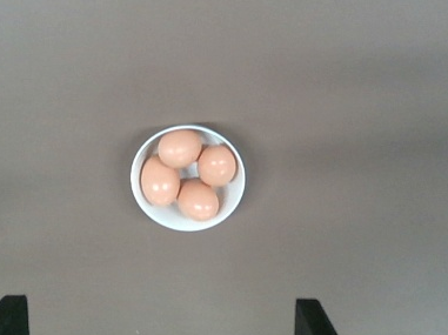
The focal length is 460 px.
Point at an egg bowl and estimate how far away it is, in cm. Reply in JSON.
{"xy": [167, 216], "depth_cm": 49.8}
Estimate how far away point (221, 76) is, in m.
0.483
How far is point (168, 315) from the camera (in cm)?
58.8
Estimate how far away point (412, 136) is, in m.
0.502
